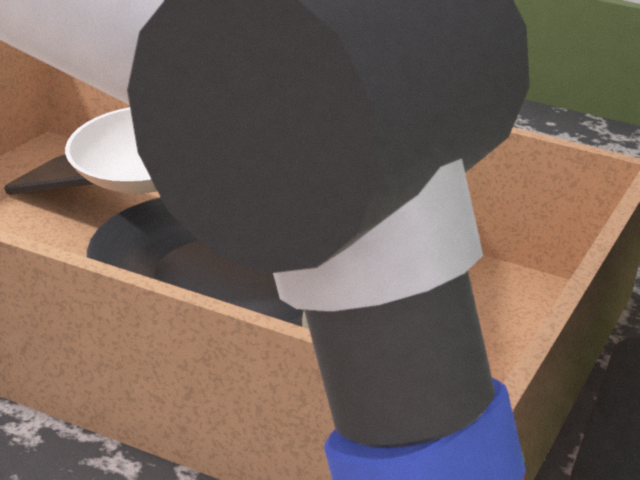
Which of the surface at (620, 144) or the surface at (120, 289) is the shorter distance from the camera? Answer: The surface at (120, 289).
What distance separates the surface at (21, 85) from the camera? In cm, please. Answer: 119.1 centimeters.
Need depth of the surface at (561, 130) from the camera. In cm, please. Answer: 138.5 centimeters.
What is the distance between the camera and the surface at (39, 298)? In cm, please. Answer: 80.0 centimeters.
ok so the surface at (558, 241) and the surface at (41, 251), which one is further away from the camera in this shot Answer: The surface at (558, 241).
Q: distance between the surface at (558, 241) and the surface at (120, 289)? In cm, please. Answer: 43.6 centimeters.
